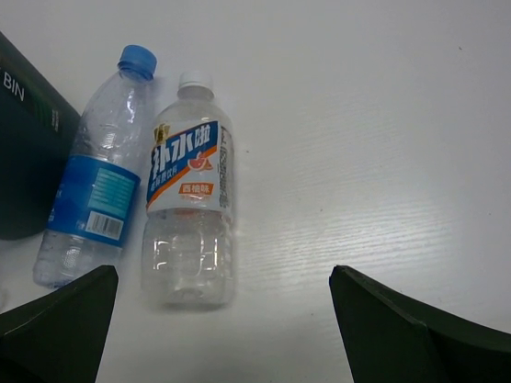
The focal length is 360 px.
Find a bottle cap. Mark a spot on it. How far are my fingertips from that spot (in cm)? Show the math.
Where the fingertips would meet: pixel (222, 275), depth ≈ 14.9 cm
Bottle cap: pixel (137, 60), depth ≈ 31.9 cm
Ahead = object depth - fingertip depth = 31.9 - 14.9 = 17.0 cm
Right of the fingertips ≈ -7.9 cm
Down from the fingertips ≈ -16.6 cm
Distance = √(ahead² + right² + down²) = √(17.0² + (-7.9)² + (-16.6)²) = 25.0 cm
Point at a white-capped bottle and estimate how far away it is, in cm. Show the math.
Position in the image: (188, 239)
Edges: (147, 190), (232, 190)
Size in the image = 232 - 147 = 85 px
Actual size ≈ 6.5 cm
Depth = focal length · actual size / size in the image = 360 · 6.5 / 85 = 27.5 cm
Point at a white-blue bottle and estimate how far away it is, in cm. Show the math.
Position in the image: (85, 236)
Edges: (69, 159), (139, 180)
Size in the image = √((139 - 69)² + (180 - 159)²) = 73 px
Actual size ≈ 5.7 cm
Depth = focal length · actual size / size in the image = 360 · 5.7 / 73 = 28.1 cm
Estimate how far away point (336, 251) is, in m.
0.304
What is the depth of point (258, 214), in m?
0.320
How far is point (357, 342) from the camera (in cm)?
12.1
